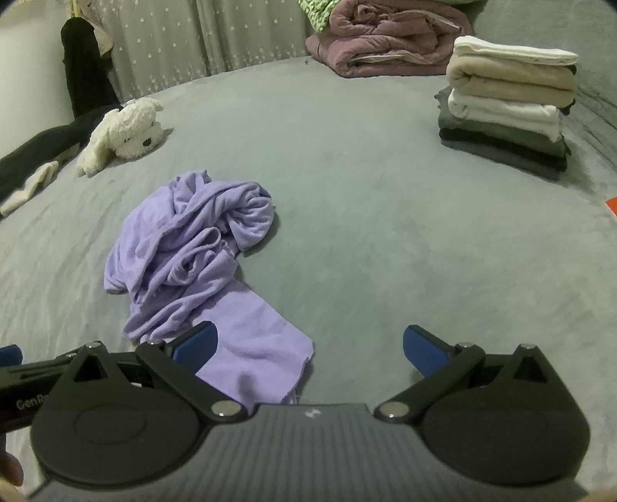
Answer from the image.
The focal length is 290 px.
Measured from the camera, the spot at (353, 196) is 30.2 centimeters away.
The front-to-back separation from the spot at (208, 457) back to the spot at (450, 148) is 33.1 centimeters.
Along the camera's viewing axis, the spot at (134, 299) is 19.8 centimeters out.
